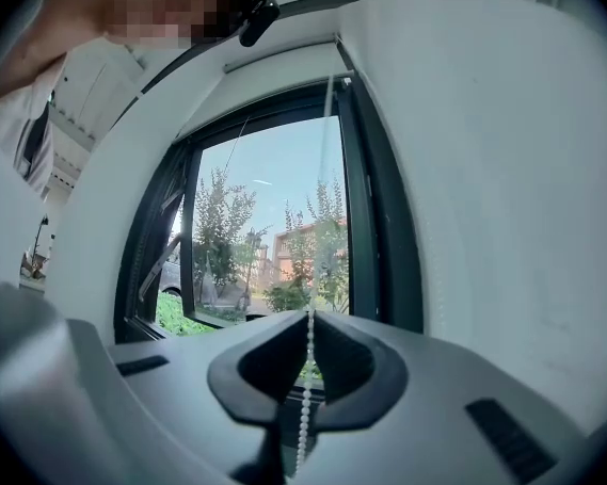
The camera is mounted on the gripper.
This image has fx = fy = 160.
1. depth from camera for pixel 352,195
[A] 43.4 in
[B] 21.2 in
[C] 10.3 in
[C]
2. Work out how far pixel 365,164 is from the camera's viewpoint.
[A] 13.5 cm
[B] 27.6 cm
[B]
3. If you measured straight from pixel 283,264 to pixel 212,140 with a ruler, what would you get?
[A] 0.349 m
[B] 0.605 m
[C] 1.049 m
[B]
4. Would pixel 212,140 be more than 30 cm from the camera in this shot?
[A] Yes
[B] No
[A]
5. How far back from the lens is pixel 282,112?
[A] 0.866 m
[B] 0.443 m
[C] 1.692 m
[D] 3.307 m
[B]
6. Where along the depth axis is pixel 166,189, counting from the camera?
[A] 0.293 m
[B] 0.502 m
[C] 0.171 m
[B]
